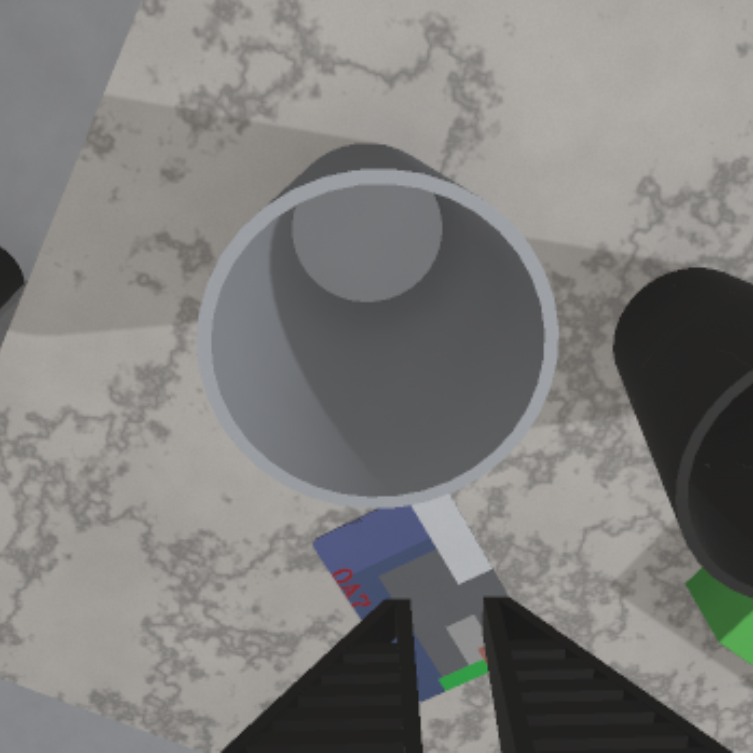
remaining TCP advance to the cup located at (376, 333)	162 millimetres
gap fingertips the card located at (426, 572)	225 millimetres
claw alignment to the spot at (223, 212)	Left 57 millimetres, up 12 millimetres
